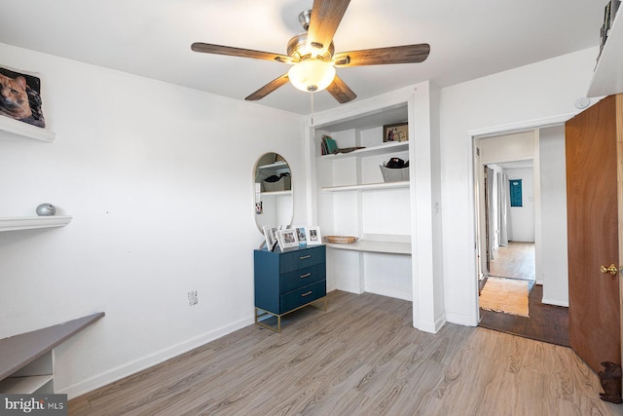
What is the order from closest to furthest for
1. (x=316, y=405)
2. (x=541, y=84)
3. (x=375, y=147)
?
1. (x=316, y=405)
2. (x=541, y=84)
3. (x=375, y=147)

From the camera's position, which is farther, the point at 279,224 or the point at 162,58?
the point at 279,224

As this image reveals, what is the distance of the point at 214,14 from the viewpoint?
1.65 metres

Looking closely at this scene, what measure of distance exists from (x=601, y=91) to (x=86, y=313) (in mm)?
3761

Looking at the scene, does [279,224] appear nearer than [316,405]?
No

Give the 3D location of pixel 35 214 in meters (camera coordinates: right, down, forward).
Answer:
(-1.83, 0.05, 1.89)

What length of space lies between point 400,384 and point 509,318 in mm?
1792

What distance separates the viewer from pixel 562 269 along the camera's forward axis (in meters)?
3.40

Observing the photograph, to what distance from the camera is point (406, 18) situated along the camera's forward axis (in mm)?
1744

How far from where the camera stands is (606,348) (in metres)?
1.99

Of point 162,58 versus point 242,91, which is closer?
point 162,58

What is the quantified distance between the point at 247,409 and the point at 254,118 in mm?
2671

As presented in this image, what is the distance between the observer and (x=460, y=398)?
6.15 ft

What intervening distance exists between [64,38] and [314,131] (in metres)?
2.61

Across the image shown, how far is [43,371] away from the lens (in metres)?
1.71

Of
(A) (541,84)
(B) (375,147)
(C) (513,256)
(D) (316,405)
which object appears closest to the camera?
(D) (316,405)

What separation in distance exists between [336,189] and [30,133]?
2964 mm

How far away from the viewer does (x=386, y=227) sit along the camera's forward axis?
12.9 ft

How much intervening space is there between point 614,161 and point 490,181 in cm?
448

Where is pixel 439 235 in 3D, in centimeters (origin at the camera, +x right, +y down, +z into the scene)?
(131, 28, 293)

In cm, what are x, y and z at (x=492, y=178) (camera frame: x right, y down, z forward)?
(396, -64, 626)

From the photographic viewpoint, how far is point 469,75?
2.65 meters

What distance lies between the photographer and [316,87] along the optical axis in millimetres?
1550
